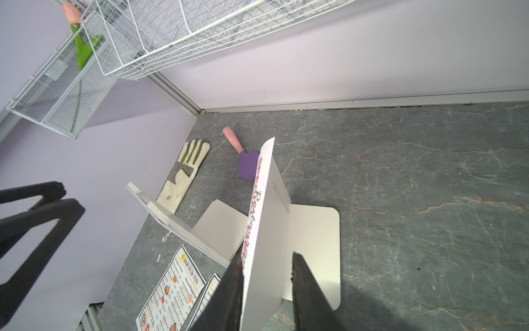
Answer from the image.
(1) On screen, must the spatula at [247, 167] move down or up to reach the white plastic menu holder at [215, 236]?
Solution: down
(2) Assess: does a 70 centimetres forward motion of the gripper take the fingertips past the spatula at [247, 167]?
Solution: yes
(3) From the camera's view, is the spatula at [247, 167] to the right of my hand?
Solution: no
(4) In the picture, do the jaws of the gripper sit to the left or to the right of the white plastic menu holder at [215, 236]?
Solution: right
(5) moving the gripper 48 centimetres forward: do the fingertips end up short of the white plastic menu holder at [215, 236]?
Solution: no
